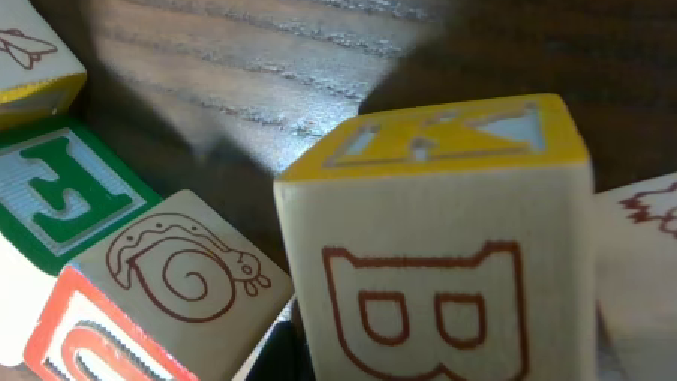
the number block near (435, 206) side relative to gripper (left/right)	right
